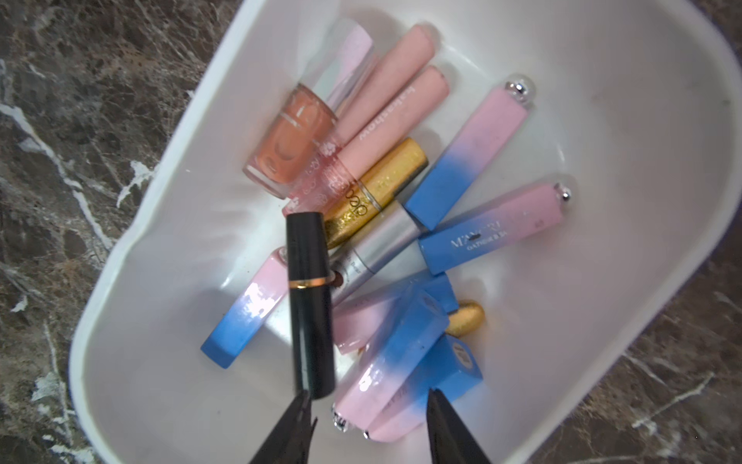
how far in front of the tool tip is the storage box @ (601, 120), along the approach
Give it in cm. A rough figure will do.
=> Something like 6 centimeters.
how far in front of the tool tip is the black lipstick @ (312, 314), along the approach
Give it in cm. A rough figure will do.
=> Something like 3 centimeters.
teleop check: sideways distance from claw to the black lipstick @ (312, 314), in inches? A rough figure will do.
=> About 1 inch to the left.
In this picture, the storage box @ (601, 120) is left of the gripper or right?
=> Confirmed: right.
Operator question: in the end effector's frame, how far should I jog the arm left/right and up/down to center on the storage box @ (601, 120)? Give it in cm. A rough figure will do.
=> Move 10 centimeters to the right and 8 centimeters up.
